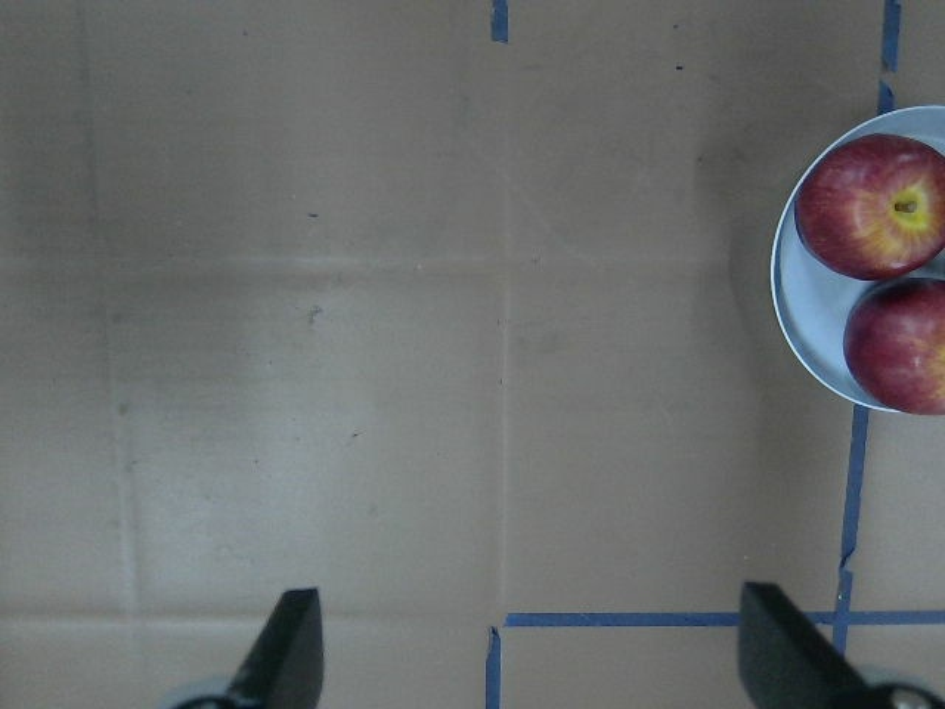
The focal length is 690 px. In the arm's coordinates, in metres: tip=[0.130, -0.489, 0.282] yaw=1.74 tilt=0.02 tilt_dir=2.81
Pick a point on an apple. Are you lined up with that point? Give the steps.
Apple: pixel (871, 203)
Going straight down, the gripper lands at: (492, 409)
Offset right in the image ≈ 0.198 m
Offset up in the image ≈ 0.117 m
Image right, in the arm's axes = (cos(yaw), sin(yaw)) = (cos(1.74), sin(1.74)) = (-0.168, 0.986)
Image up, in the arm's axes = (-sin(yaw), cos(yaw)) = (-0.986, -0.168)
Move = offset right × image right + offset up × image up = 0.198 × (-0.168, 0.986) + 0.117 × (-0.986, -0.168) = (-0.149, 0.176) m
Goal = tip + move = (0.130, -0.489) + (-0.149, 0.176) = (-0.019, -0.313) m
Distance to move = √((-0.149)² + 0.176²) = 0.231 m
Lined up (within 0.02 m)? 0.231 ≥ 0.02, so no
